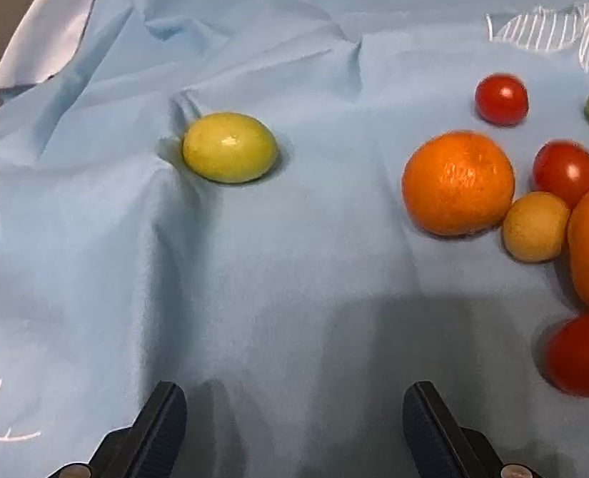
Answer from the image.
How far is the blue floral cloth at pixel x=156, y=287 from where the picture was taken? ~14.4 cm
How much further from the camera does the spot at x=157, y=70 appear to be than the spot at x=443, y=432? ~25.7 cm
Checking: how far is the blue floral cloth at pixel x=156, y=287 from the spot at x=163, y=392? ~4.9 cm
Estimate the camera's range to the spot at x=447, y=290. ~14.9 cm
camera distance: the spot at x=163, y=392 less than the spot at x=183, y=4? Yep
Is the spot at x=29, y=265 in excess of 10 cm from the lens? Yep
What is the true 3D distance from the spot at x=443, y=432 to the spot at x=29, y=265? ~21.7 cm
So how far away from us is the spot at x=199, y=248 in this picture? ~18.2 cm
